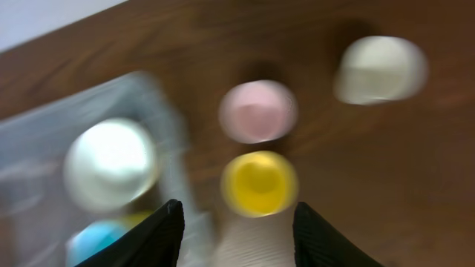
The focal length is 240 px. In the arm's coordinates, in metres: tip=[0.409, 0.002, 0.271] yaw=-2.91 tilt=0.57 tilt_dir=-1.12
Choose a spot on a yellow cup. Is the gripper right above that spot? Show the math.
Yellow cup: pixel (259, 182)
Where the gripper would land: (259, 181)
Error right in the picture ≈ -0.002 m
Error up in the picture ≈ -0.003 m
Picture right, in the arm's axes = (cos(yaw), sin(yaw)) = (cos(-2.91), sin(-2.91)) = (-0.973, -0.230)
Picture up, in the arm's axes = (-sin(yaw), cos(yaw)) = (0.230, -0.973)
Move = error right · picture right + error up · picture up = -0.002 · (-0.973, -0.230) + (-0.003) · (0.230, -0.973) = (0.001, 0.003) m
Target = tip + move = (0.409, 0.002) + (0.001, 0.003) = (0.410, 0.005) m
Distance to move = √(0.001² + 0.003²) = 0.003 m
Lined up (within 0.02 m)? 0.003 < 0.02, so yes
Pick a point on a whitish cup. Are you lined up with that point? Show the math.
Whitish cup: pixel (380, 70)
Where the gripper would land: (259, 181)
Error right in the picture ≈ 0.159 m
Error up in the picture ≈ 0.145 m
Picture right, in the arm's axes = (cos(yaw), sin(yaw)) = (cos(-2.91), sin(-2.91)) = (-0.973, -0.230)
Picture up, in the arm's axes = (-sin(yaw), cos(yaw)) = (0.230, -0.973)
Move = error right · picture right + error up · picture up = 0.159 · (-0.973, -0.230) + 0.145 · (0.230, -0.973) = (-0.121, -0.178) m
Target = tip + move = (0.409, 0.002) + (-0.121, -0.178) = (0.288, -0.176) m
Distance to move = √((-0.121)² + (-0.178)²) = 0.215 m
Lined up (within 0.02 m)? 0.215 ≥ 0.02, so no
